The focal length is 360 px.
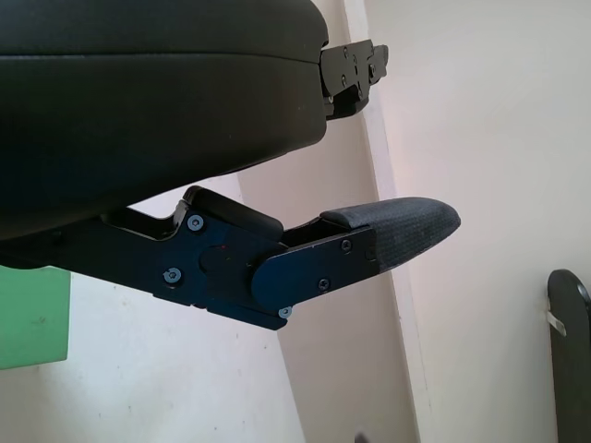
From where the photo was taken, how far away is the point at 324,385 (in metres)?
0.706

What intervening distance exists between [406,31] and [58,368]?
2.250ft

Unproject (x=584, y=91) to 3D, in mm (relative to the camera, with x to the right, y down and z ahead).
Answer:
(531, -232, 659)

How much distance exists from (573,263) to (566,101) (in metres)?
0.329

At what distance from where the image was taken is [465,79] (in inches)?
25.83

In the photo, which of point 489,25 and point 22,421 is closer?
point 22,421

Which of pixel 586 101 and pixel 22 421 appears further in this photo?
pixel 586 101

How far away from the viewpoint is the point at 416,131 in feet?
2.227

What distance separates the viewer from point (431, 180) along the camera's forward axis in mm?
699

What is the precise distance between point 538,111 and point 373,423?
0.692 metres

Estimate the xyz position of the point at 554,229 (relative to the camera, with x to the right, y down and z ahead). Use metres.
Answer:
(0.524, 0.023, 0.723)

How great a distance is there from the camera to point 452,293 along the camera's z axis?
75.7cm

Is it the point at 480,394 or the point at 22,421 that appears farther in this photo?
the point at 480,394

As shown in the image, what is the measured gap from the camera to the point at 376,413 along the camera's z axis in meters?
0.739

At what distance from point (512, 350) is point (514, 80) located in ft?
1.850

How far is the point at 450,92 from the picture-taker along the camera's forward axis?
66.1cm

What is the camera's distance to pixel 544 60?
25.46 inches

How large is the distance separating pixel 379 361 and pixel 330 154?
0.413 meters

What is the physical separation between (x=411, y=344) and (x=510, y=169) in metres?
0.394

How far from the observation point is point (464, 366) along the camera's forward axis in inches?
31.40

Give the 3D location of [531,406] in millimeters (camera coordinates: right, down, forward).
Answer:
(541, 431, 821)
